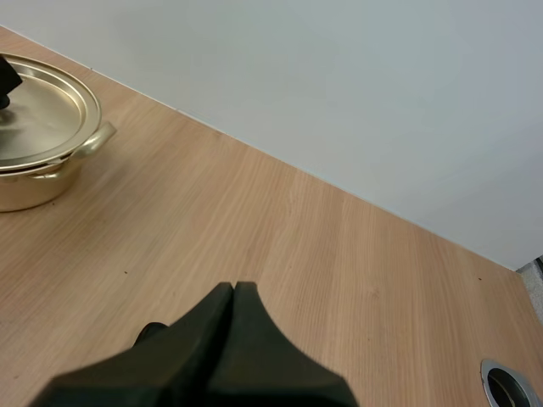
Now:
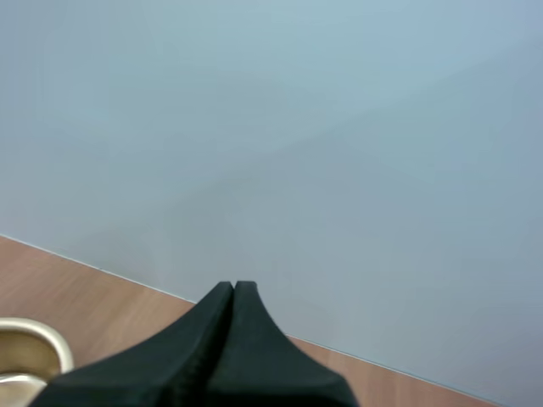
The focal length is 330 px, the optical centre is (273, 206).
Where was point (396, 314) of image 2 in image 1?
[364, 137]
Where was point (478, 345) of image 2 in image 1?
[418, 171]
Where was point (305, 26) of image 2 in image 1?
out of view
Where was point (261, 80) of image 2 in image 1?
out of view
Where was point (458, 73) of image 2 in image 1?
out of view
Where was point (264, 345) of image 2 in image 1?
on the gripper
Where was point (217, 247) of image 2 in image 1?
[225, 53]
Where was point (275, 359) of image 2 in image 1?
on the gripper
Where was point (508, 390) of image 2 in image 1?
[427, 212]
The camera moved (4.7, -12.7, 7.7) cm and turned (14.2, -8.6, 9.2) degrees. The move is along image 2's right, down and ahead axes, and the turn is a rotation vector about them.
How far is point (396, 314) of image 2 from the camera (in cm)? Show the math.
Match in image 1: (364, 137)
Lens distortion: small
Without the rotation = (364, 137) rotated by (-14.2, 8.6, -9.2) degrees = (411, 200)
Disparity in y = 200 - 314 = -114 px
Pixels from centre = 200 - 206 = -6 px
Depth = (focal length · move down - pixels from centre · move ahead) / disparity = (330 · (-12.7) - (-6) · 7.7) / (-114) = (-4191 - (-46.2)) / (-114) = -4144.8 / (-114) = 36.4 cm
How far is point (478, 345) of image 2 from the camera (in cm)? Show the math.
Match in image 1: (418, 171)
Lens distortion: small
Without the rotation = (418, 171) rotated by (-14.2, 8.6, -9.2) degrees = (479, 225)
Disparity in y = 225 - 345 = -120 px
Pixels from centre = 225 - 206 = 19 px
Depth = (focal length · move down - pixels from centre · move ahead) / disparity = (330 · (-12.7) - 19 · 7.7) / (-120) = (-4191 - 146.3) / (-120) = -4337.3 / (-120) = 36.1 cm
